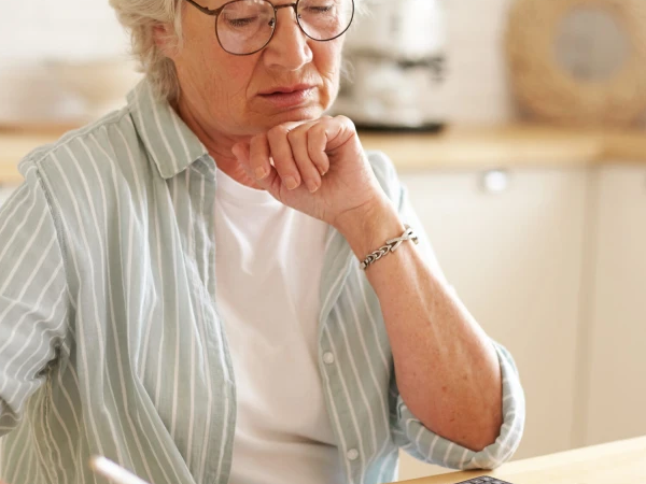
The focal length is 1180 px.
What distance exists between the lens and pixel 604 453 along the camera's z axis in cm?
119

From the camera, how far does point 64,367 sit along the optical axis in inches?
49.8

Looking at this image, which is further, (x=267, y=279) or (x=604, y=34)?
(x=604, y=34)

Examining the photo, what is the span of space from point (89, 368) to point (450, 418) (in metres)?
0.38

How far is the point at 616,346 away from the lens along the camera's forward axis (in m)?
2.94

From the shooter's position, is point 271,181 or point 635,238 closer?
point 271,181

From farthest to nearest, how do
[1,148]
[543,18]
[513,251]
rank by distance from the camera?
[543,18], [513,251], [1,148]

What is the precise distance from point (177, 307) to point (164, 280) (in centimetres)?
4

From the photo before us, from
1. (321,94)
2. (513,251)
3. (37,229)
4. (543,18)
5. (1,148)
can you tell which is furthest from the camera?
(543,18)

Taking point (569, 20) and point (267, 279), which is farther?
point (569, 20)

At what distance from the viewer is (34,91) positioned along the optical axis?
9.38ft

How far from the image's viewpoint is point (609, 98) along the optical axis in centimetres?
337

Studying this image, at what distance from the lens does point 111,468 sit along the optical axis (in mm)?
749

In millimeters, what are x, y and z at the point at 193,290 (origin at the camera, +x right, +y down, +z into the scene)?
(-142, 54, 1290)

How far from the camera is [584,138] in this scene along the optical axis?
10.0 ft

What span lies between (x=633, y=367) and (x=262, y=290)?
1.74 m

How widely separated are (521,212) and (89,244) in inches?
68.6

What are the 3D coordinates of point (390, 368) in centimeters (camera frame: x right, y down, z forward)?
(8, 15, 136)

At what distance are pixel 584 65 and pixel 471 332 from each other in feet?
8.30

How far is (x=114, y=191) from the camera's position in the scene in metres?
1.26

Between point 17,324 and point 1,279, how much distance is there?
0.05 meters

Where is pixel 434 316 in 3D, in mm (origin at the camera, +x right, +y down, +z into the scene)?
(121, 81, 1268)

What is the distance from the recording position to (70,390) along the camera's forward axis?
50.2 inches
